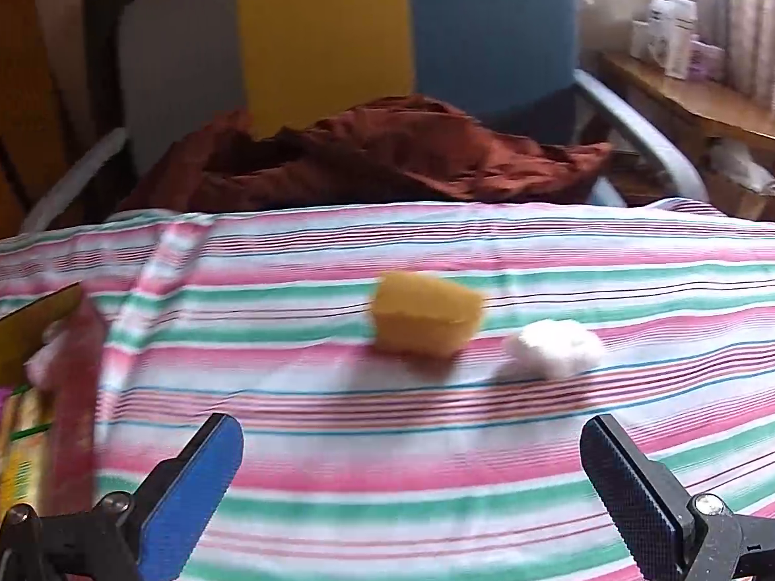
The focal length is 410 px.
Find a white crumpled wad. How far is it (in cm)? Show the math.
Position in the image: (550, 350)
Endpoints: (556, 320), (556, 380)
Size in the image = 380 - 320 = 60 px
Physical size ≈ 3.9 cm
Depth = focal length × physical size / size in the image = 410 × 3.9 / 60 = 26.6 cm
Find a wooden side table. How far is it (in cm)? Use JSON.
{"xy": [710, 113], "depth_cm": 64.2}
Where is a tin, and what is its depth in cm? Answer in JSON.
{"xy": [76, 376], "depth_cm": 22.5}
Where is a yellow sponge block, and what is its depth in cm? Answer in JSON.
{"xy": [426, 320], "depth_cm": 25.1}
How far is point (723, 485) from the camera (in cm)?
19.5
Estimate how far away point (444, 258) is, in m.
0.357
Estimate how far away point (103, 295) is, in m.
0.339
